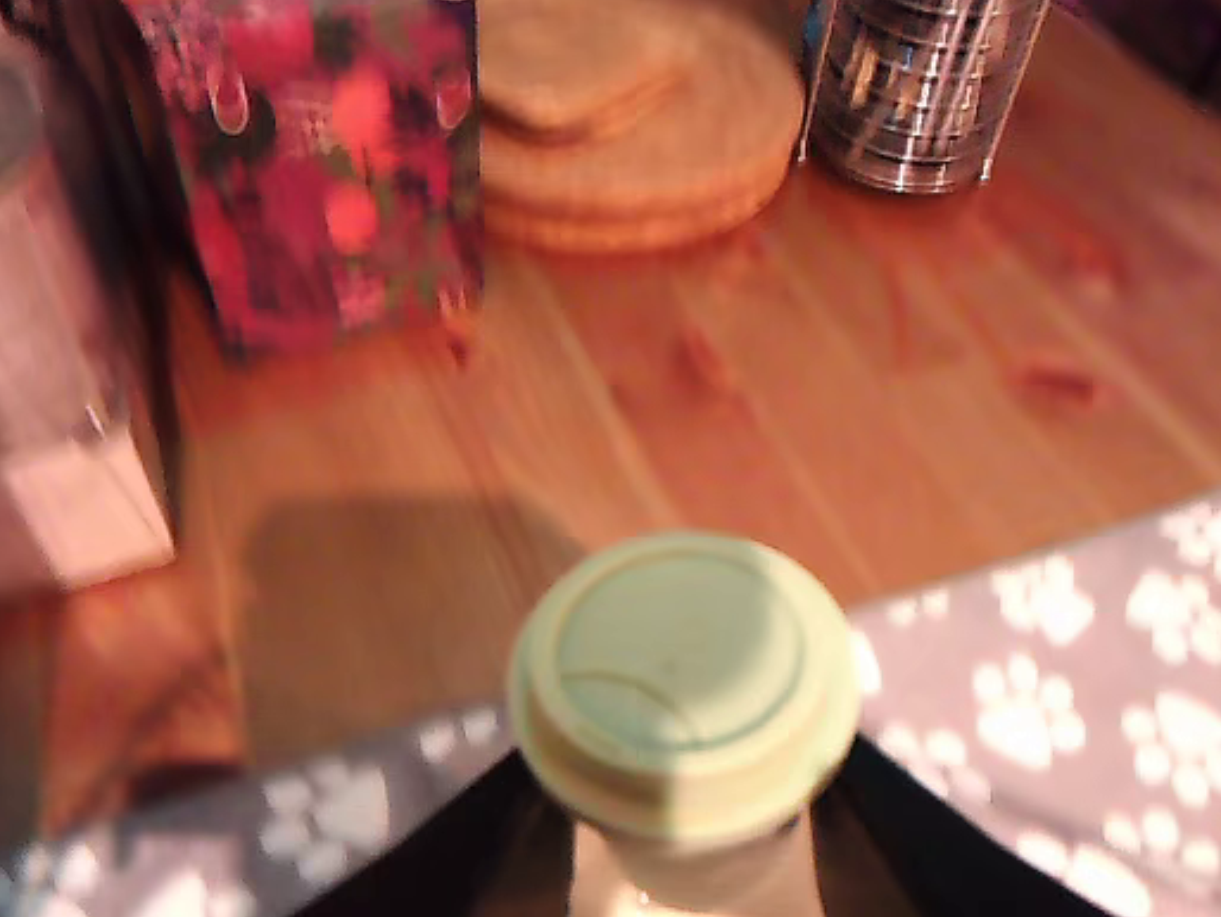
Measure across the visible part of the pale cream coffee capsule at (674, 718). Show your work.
Physical size ≈ 3.5 cm
Opposite edges: (576, 818), (816, 577)
Size in the image = √((816 - 576)² + (818 - 577)²) = 340 px
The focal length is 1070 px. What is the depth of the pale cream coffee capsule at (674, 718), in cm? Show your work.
Depth = focal length · physical size / size in the image = 1070 · 3.5 / 340 = 11.0 cm
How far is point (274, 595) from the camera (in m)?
0.316
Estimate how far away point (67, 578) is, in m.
0.310
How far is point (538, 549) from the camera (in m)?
0.334
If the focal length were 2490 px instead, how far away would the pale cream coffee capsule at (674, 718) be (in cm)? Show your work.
Depth = focal length · physical size / size in the image = 2490 · 3.5 / 340 = 25.6 cm
